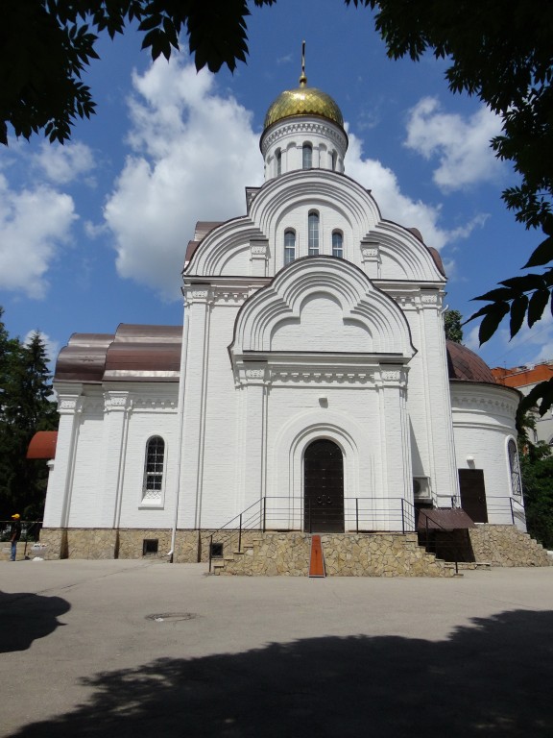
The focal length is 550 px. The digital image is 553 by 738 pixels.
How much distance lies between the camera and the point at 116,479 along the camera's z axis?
18531mm

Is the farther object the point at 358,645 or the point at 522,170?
the point at 358,645

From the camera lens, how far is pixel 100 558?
58.8 ft

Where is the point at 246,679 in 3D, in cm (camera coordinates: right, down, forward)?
(-26, 270, 477)

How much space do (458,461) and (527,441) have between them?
1350 cm

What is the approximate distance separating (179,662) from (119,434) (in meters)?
14.4

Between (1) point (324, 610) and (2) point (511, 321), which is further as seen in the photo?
(1) point (324, 610)

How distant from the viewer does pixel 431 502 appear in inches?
659

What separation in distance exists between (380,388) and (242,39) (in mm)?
13991

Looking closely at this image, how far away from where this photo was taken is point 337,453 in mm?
15977

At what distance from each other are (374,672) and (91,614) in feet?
15.6

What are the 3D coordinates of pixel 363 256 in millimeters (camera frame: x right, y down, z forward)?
(3066, -3981, 19328)

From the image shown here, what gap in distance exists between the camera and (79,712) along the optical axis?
4.01 metres

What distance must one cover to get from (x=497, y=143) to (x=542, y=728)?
4.40 m

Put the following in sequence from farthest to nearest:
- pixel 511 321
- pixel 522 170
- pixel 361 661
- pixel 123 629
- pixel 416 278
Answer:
pixel 416 278
pixel 123 629
pixel 361 661
pixel 522 170
pixel 511 321

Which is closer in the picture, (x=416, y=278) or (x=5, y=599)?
(x=5, y=599)

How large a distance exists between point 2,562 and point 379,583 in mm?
12754

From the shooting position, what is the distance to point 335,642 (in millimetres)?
6184

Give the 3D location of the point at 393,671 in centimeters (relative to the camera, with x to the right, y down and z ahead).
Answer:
(107, 276, 501)

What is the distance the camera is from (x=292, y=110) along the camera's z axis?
2455 centimetres

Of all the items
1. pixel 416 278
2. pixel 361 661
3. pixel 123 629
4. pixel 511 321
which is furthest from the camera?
pixel 416 278

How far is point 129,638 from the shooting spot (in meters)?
6.45

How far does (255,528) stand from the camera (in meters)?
15.0
